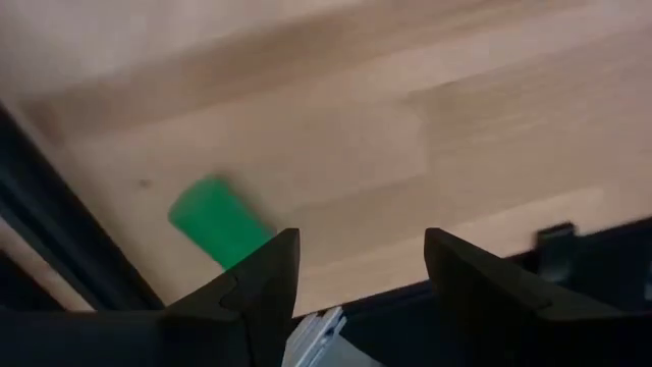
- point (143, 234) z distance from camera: 0.19 metres
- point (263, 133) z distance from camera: 0.16 metres
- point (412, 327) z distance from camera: 0.25 metres
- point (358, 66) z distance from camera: 0.15 metres
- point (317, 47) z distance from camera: 0.15 metres
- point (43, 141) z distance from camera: 0.15 metres
